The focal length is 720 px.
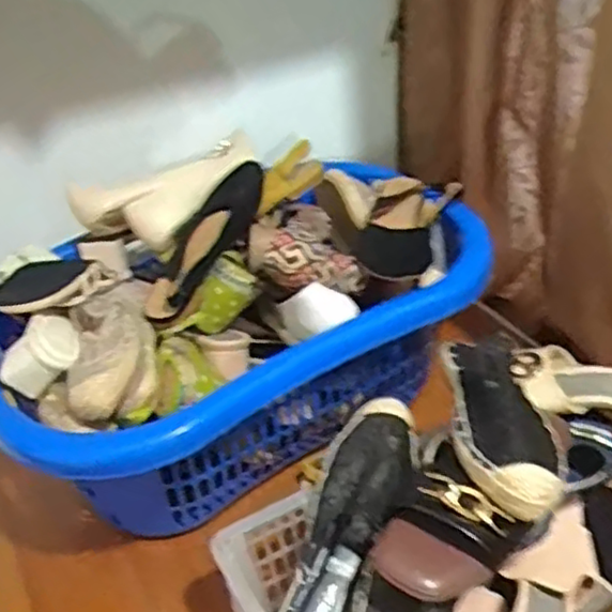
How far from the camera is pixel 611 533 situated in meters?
0.67

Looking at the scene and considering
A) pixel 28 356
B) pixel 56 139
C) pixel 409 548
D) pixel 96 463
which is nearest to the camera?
pixel 409 548

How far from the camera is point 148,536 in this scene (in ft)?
2.63

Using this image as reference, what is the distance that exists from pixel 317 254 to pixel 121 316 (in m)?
0.22

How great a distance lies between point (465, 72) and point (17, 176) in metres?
0.61

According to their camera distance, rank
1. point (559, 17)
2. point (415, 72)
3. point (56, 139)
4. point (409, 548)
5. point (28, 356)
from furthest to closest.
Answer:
point (415, 72)
point (56, 139)
point (559, 17)
point (28, 356)
point (409, 548)

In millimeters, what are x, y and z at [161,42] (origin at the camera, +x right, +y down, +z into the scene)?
(-182, -326, 949)

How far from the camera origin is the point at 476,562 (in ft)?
1.73

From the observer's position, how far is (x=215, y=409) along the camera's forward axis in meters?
0.65

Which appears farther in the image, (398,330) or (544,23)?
(544,23)

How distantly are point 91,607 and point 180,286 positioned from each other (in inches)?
14.09

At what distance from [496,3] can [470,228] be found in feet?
0.93

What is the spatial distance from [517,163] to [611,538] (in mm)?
551

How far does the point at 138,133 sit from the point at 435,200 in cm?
42.0

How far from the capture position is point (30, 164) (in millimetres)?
954

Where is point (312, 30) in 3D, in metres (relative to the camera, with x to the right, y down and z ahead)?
(0.010, -0.373, 1.043)

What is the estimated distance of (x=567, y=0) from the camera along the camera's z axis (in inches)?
33.40

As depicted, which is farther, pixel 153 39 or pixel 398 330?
pixel 153 39

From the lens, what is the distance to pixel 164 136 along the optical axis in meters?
1.05

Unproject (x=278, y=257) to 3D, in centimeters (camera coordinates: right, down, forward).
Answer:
(-2.8, -4.9, 75.5)

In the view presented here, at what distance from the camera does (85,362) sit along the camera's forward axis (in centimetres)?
71.8

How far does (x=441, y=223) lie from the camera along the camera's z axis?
85.7 centimetres

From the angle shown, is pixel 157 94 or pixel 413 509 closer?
pixel 413 509
